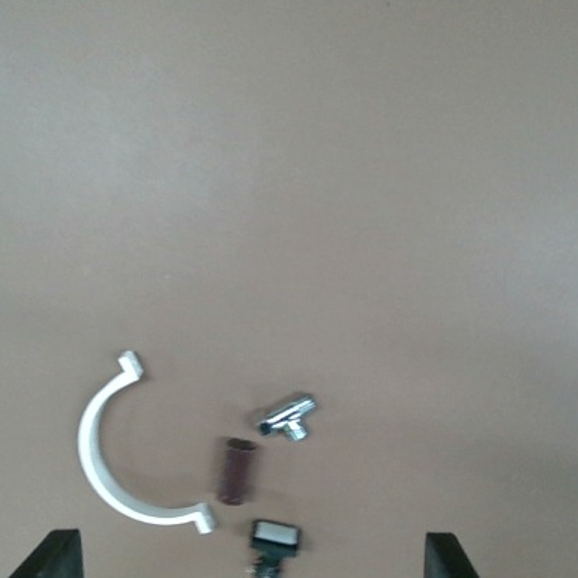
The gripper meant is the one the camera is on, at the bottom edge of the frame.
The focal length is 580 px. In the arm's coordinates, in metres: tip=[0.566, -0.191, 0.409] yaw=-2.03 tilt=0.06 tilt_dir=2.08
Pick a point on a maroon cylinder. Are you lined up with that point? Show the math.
Maroon cylinder: at (240, 451)
Going straight down, the gripper lands at: (294, 350)
Offset right in the picture ≈ -0.054 m
Offset up in the picture ≈ -0.095 m
Picture right, in the arm's axes = (cos(yaw), sin(yaw)) = (cos(-2.03), sin(-2.03)) = (-0.443, -0.896)
Picture up, in the arm's axes = (-sin(yaw), cos(yaw)) = (0.896, -0.443)
Move = offset right * picture right + offset up * picture up = -0.054 * (-0.443, -0.896) + (-0.095) * (0.896, -0.443) = (-0.061, 0.090) m
Target = tip + move = (0.566, -0.191) + (-0.061, 0.090) = (0.505, -0.101) m
Distance to move = sqrt((-0.061)^2 + 0.090^2) = 0.109 m
Lined up (within 0.02 m)? 0.109 >= 0.02, so no
